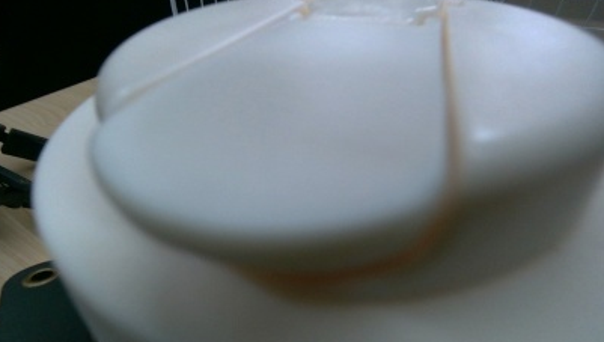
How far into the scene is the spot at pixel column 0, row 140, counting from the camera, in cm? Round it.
about 27 centimeters

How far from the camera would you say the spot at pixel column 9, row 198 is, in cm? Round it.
about 22 centimeters

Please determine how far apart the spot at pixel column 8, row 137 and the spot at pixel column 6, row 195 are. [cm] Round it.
about 9 centimeters

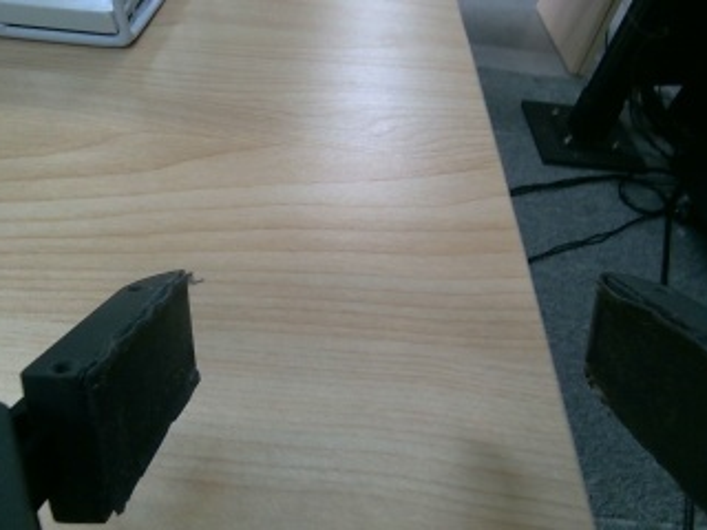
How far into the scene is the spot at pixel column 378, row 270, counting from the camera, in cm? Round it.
about 16 centimeters

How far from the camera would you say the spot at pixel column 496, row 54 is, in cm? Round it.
about 177 centimeters

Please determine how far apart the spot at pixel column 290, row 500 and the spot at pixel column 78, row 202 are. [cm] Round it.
about 12 centimeters

